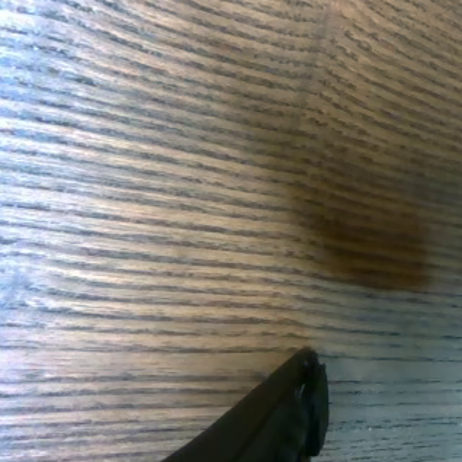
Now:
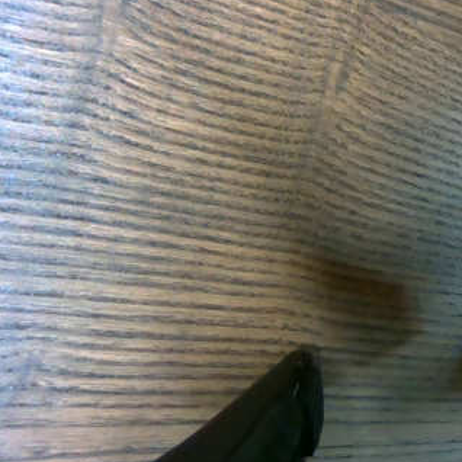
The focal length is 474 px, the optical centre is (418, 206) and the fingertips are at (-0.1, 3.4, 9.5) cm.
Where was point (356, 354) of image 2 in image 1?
[364, 286]
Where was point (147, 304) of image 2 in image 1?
[141, 222]
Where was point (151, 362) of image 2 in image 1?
[148, 286]
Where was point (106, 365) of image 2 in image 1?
[100, 287]
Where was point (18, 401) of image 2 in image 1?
[6, 321]
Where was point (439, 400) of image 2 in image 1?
[449, 338]
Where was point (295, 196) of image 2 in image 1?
[300, 111]
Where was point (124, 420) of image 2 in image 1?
[121, 346]
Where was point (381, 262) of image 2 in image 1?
[391, 188]
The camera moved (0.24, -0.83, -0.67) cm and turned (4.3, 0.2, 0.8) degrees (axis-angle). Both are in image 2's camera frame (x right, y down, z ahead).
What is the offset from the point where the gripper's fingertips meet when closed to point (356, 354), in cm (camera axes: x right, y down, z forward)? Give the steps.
Match in image 1: (364, 286)
Lens distortion: small
With the camera's turn undone = (364, 286) rotated by (-4.3, -0.2, -0.8) degrees = (363, 324)
Parallax in y = 324 − 354 = -30 px
Pixels from centre = 324 − 206 = 118 px
Depth = (focal length × move down − pixels from centre × move ahead) / parallax = (474 × (-0.83) − 118 × (-0.67)) / (-30) = (-393.42 − (-79.06)) / (-30) = -314.36 / (-30) = 10.5 cm
Right of the camera = (x − centre x) × depth / focal length = (356 − 418) × 10.5 / 474 = -1.4 cm
Down from the camera = (y − centre y) × depth / focal length = (354 − 206) × 10.5 / 474 = 3.3 cm
From the fingertips = (right, down, depth) − fingertips = (-1.4, 3.3, 10.5) − (-0.1, 3.4, 9.5) = (-1.3, -0.1, 1.0) cm
Between the fingers? maybe
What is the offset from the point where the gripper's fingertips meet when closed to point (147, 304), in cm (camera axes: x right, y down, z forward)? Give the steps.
Match in image 1: (141, 222)
Lens distortion: small
With the camera's turn undone = (141, 222) rotated by (-4.3, -0.2, -0.8) degrees = (138, 262)
Parallax in y = 262 − 304 = -42 px
Pixels from centre = 262 − 206 = 56 px
Depth = (focal length × move down − pixels from centre × move ahead) / parallax = (474 × (-0.83) − 56 × (-0.67)) / (-42) = (-393.42 − (-37.52)) / (-42) = -355.9 / (-42) = 8.5 cm
Right of the camera = (x − centre x) × depth / focal length = (147 − 418) × 8.5 / 474 = -4.9 cm
Down from the camera = (y − centre y) × depth / focal length = (304 − 206) × 8.5 / 474 = 1.8 cm
From the fingertips = (right, down, depth) − fingertips = (-4.9, 1.8, 8.5) − (-0.1, 3.4, 9.5) = (-4.8, -1.6, -1.0) cm
Between the fingers? no
